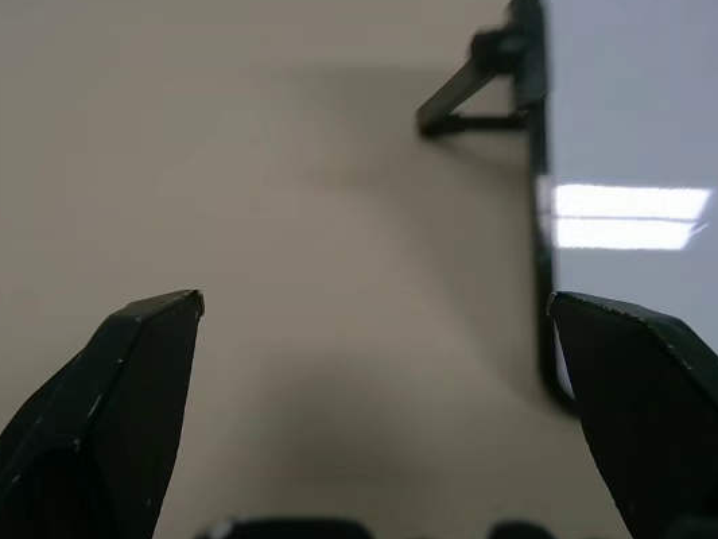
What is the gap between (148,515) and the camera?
0.239 feet

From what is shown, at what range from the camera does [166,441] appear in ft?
0.263

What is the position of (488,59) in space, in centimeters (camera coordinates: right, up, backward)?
(4.2, 6.9, -17.5)

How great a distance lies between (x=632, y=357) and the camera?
0.079m

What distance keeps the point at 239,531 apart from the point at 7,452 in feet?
0.091

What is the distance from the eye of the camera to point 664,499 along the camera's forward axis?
73 millimetres

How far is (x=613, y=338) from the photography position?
84mm

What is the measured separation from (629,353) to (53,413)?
7.8cm

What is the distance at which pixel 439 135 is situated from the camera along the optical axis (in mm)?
239

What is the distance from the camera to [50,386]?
0.063 metres

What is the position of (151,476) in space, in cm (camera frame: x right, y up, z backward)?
(-3.0, -2.9, -7.4)

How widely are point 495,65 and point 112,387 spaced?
0.157m

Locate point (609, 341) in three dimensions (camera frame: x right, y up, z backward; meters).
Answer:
(0.039, -0.011, -0.085)

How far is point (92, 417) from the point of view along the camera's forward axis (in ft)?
0.197

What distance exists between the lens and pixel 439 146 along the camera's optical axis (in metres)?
0.235

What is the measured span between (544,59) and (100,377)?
0.529 ft
